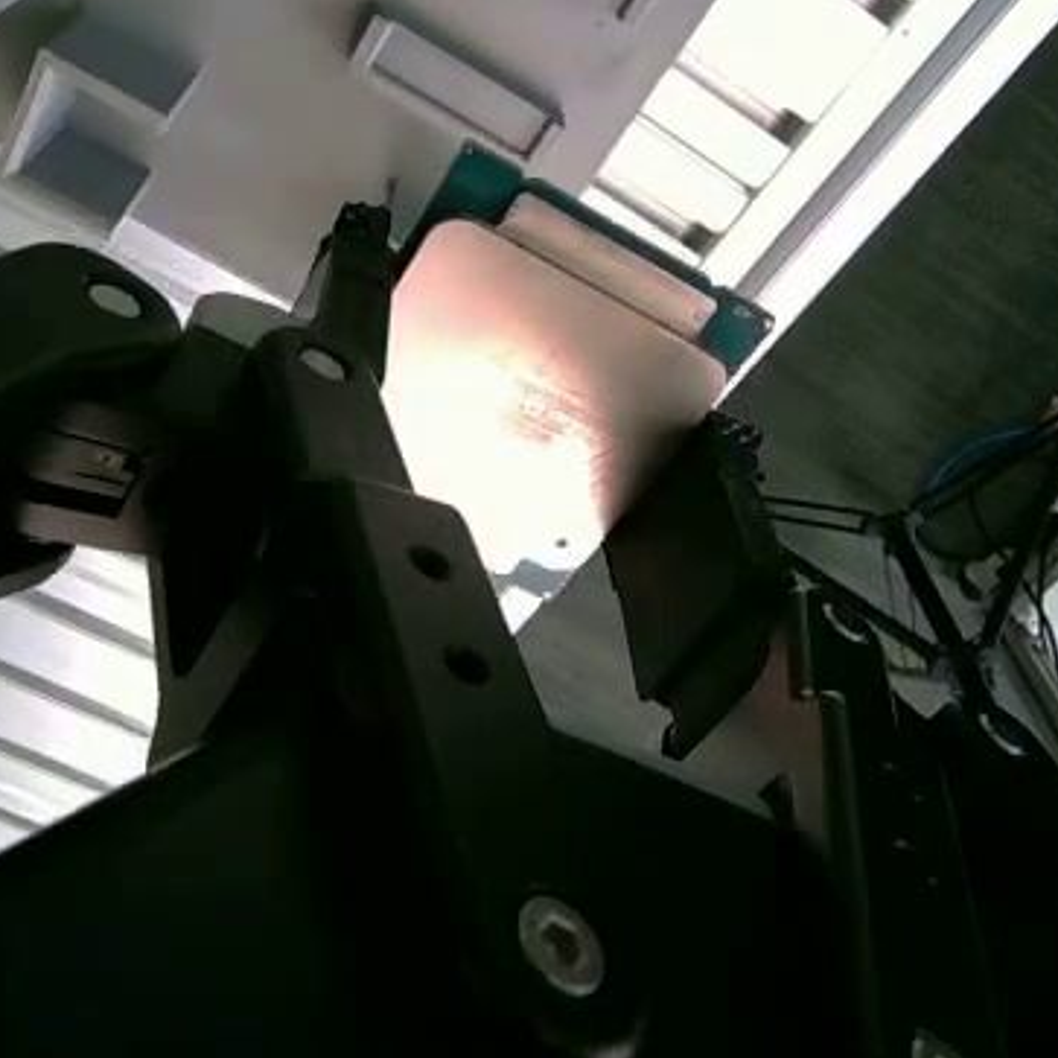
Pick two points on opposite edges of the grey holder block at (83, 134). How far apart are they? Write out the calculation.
Physical size ≈ 4.7 cm
Edge pixels: (52, 199), (130, 39)
Apparent size = √((130 - 52)² + (199 - 39)²) = 178 px
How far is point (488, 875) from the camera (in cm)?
6.3
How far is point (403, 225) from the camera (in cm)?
33.4
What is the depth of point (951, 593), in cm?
144.7
